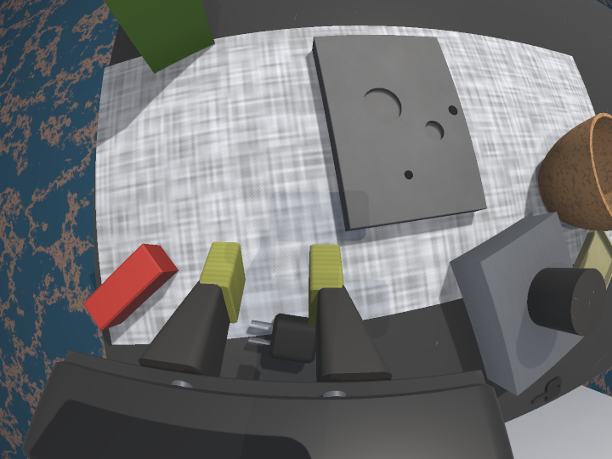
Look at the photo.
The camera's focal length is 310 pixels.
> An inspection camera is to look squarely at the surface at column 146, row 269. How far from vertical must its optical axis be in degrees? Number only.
0
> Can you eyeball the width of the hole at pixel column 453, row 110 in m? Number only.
0.009
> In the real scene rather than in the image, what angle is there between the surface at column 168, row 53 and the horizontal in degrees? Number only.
90
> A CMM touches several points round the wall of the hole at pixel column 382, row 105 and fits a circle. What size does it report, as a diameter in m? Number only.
0.031
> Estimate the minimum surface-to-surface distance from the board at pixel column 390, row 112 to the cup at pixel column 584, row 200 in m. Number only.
0.074
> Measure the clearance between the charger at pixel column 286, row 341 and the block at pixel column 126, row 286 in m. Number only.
0.065
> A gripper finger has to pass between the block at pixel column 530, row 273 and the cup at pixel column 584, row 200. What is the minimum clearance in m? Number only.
0.020
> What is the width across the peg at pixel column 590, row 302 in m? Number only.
0.045
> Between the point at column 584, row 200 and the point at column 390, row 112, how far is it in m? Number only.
0.172
